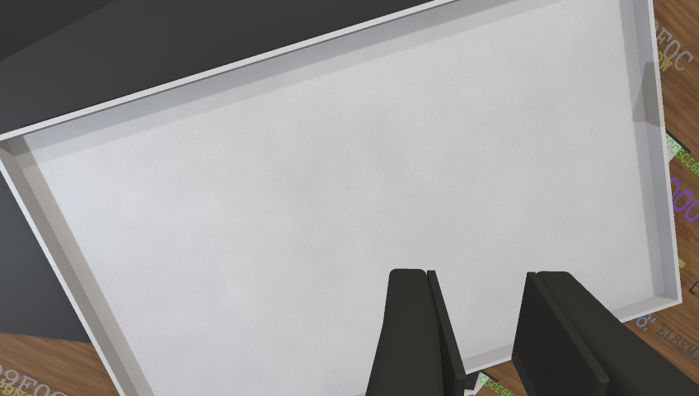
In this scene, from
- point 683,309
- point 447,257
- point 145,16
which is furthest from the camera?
point 683,309

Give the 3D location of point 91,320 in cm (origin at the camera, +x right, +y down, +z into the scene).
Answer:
(-11.9, 5.6, 19.8)

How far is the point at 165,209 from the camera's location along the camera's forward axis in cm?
19.5

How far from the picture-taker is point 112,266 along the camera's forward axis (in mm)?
198

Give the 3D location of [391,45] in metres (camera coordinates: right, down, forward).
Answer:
(0.018, -0.066, 0.187)

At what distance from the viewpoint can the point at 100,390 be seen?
218 millimetres

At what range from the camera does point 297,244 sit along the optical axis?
205 millimetres

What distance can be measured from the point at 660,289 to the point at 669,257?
0.022 meters

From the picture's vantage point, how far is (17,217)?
0.192 meters

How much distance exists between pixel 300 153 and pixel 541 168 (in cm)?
11.6

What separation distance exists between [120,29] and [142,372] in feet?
0.525

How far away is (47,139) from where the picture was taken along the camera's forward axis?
182 mm

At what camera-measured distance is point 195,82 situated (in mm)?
183

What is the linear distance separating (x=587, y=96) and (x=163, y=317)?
0.227 m

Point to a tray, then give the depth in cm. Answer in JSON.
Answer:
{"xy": [353, 185], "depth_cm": 20.1}

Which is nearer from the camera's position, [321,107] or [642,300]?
[321,107]

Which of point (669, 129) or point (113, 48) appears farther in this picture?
point (669, 129)

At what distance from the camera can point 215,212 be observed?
0.197 m
